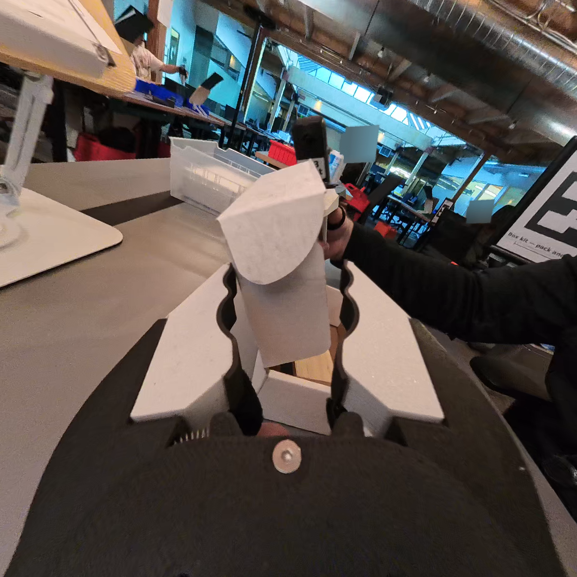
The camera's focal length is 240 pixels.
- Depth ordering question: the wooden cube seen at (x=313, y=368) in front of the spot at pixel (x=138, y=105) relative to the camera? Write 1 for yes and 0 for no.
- 1
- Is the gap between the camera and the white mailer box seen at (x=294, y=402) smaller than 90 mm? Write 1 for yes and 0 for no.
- 0
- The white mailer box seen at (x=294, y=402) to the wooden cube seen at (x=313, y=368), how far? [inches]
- It comes to 1.2 in.
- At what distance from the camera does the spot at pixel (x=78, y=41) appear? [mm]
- The depth is 195 mm.
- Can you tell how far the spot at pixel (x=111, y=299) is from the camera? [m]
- Looks like 0.227 m.
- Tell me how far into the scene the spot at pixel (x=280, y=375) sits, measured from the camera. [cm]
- Estimated at 16.4 cm.
